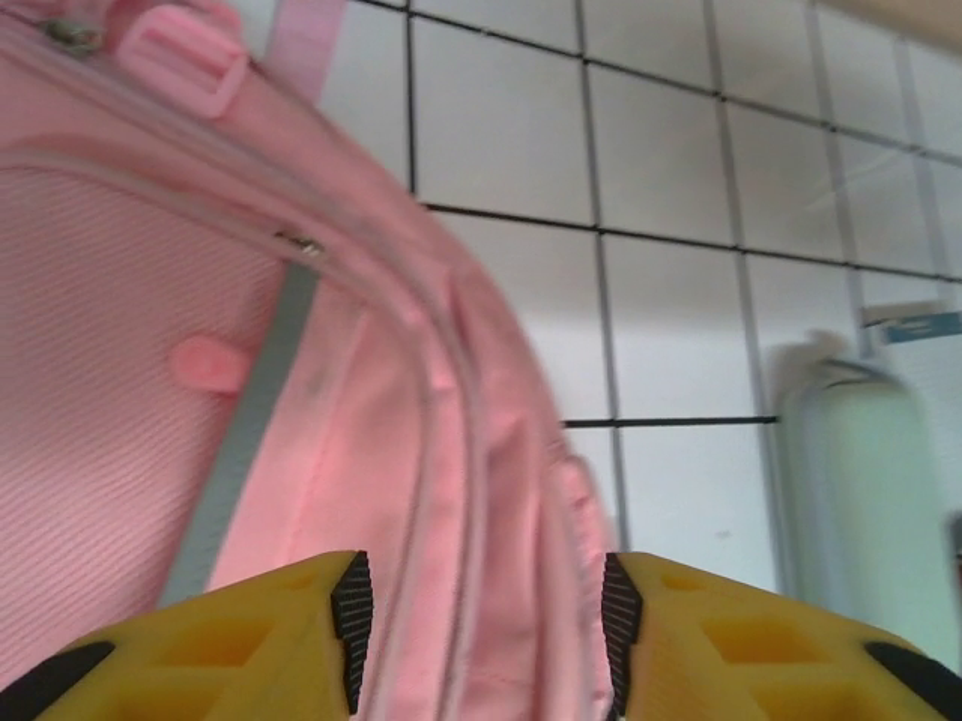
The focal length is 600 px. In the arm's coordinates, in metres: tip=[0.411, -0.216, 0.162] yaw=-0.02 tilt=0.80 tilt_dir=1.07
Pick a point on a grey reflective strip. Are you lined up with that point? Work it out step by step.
Grey reflective strip: at (241, 436)
Where the gripper would land, going straight down: (350, 543)
Gap right in the image ≈ -0.034 m
Gap up in the image ≈ 0.029 m
Image right, in the arm's axes = (cos(yaw), sin(yaw)) = (cos(-0.02), sin(-0.02)) = (1.000, -0.020)
Image up, in the arm's axes = (-sin(yaw), cos(yaw)) = (0.020, 1.000)
Move = gap right × image right + gap up × image up = -0.034 × (1.000, -0.020) + 0.029 × (0.020, 1.000) = (-0.033, 0.030) m
Target = tip + move = (0.411, -0.216) + (-0.033, 0.030) = (0.378, -0.186) m
Distance to move = √((-0.033)² + 0.030²) = 0.045 m
Lined up (within 0.02 m)? 0.045 ≥ 0.02, so no
